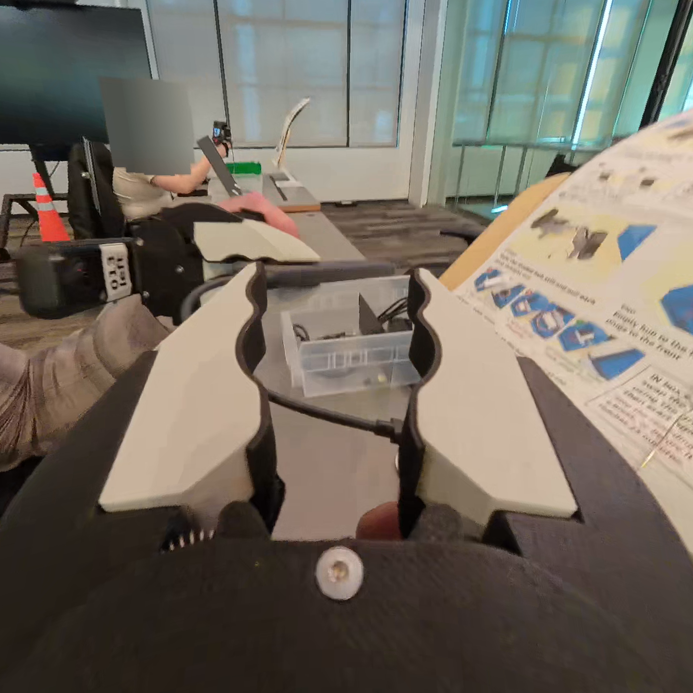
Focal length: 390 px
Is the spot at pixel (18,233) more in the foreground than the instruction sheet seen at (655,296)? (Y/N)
N
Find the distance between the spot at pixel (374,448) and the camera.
about 500 millimeters
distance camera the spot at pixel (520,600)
about 51 millimeters
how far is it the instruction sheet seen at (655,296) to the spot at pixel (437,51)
about 5370 millimeters
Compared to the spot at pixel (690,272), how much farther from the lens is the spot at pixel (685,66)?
about 4093 millimeters
